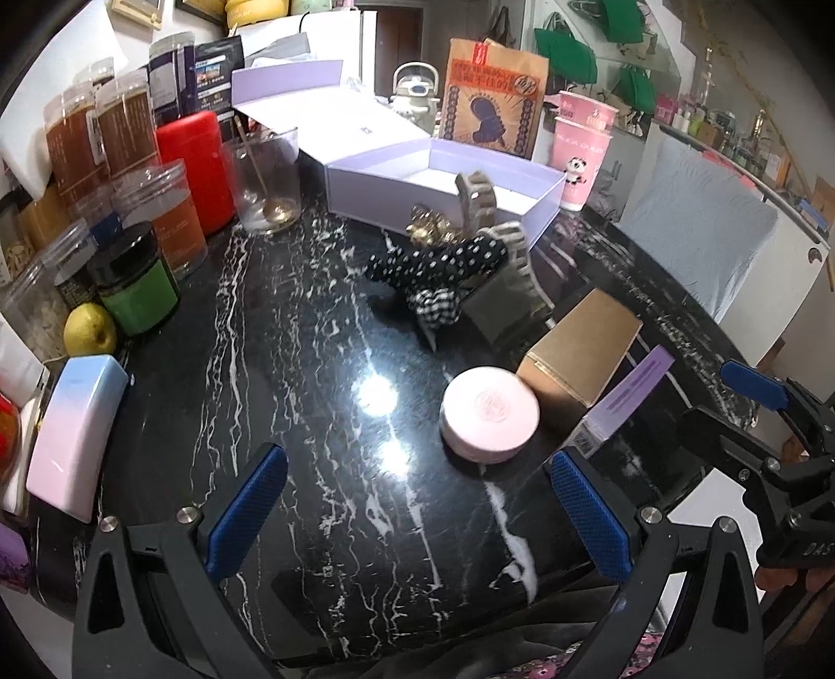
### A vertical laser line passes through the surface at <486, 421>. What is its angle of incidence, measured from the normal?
Around 3°

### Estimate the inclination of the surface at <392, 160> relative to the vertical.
Around 2°

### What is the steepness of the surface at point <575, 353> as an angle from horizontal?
Around 1°

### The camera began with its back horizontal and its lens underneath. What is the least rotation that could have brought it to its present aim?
Around 43°

